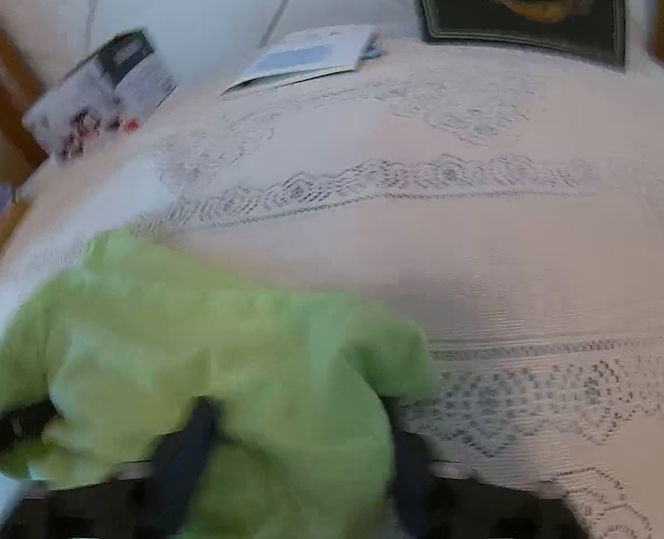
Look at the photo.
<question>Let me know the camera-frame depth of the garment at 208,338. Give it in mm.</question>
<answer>Roughly 133 mm from the viewpoint.</answer>
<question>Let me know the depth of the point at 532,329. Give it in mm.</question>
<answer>Roughly 124 mm from the viewpoint.</answer>
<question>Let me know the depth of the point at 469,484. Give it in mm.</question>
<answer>Roughly 68 mm from the viewpoint.</answer>
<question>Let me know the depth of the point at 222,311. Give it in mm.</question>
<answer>Roughly 141 mm from the viewpoint.</answer>
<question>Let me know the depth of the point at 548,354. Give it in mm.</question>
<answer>Roughly 116 mm from the viewpoint.</answer>
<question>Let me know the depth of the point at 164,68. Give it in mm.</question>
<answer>Roughly 448 mm from the viewpoint.</answer>
